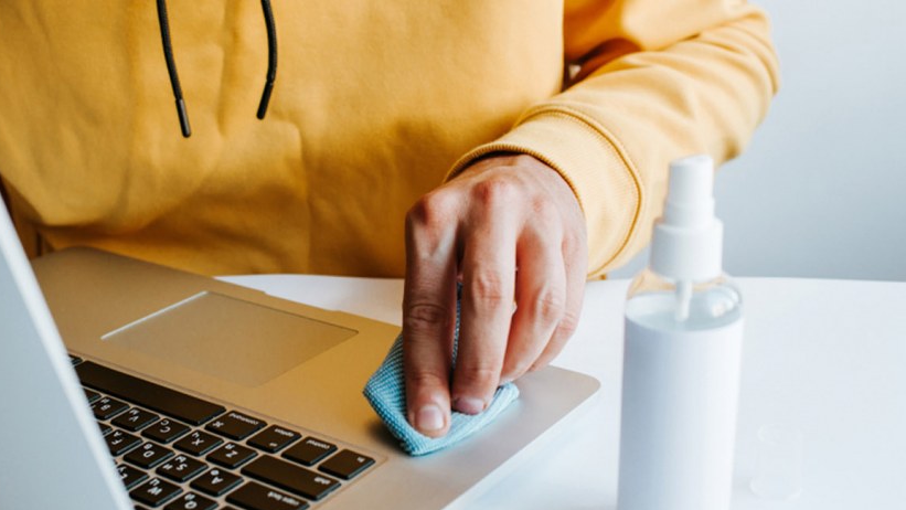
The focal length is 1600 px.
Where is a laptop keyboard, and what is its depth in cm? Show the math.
Position in the image: (209, 470)
Opposite edges: (98, 425), (310, 509)
Span in pixels = √((310 - 98)² + (509 - 425)²) = 228 px
Actual span ≈ 9.0 cm
Depth = focal length × actual span / span in pixels = 1600 × 9.0 / 228 = 63.2 cm
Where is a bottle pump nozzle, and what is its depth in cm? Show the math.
Position in the image: (688, 230)
Opposite edges: (681, 320), (694, 155)
Span in pixels = √((694 - 681)² + (320 - 155)²) = 166 px
Actual span ≈ 5.7 cm
Depth = focal length × actual span / span in pixels = 1600 × 5.7 / 166 = 54.9 cm
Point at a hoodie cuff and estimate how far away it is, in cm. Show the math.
Position in the image: (583, 176)
Opposite edges: (524, 116), (643, 243)
Span in pixels = √((643 - 524)² + (243 - 116)²) = 174 px
Actual span ≈ 8.8 cm
Depth = focal length × actual span / span in pixels = 1600 × 8.8 / 174 = 80.9 cm
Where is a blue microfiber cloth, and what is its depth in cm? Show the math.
Position in the image: (397, 410)
Opposite edges: (365, 388), (489, 423)
Span in pixels = √((489 - 365)² + (423 - 388)²) = 129 px
Actual span ≈ 5.3 cm
Depth = focal length × actual span / span in pixels = 1600 × 5.3 / 129 = 65.7 cm
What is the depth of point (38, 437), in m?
0.489
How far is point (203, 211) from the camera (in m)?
0.989
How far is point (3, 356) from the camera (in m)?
0.479
